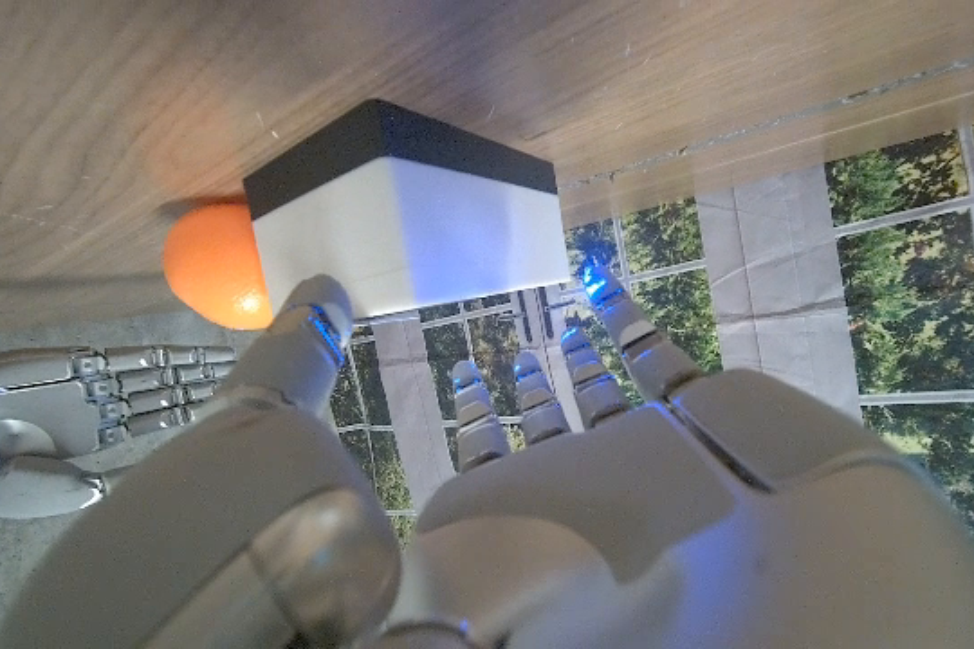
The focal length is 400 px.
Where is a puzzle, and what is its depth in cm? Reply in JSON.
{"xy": [412, 210], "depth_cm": 18.0}
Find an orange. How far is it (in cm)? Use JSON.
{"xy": [213, 264], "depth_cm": 23.3}
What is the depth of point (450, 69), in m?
0.16
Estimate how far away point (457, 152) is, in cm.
20.6
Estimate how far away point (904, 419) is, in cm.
49.1
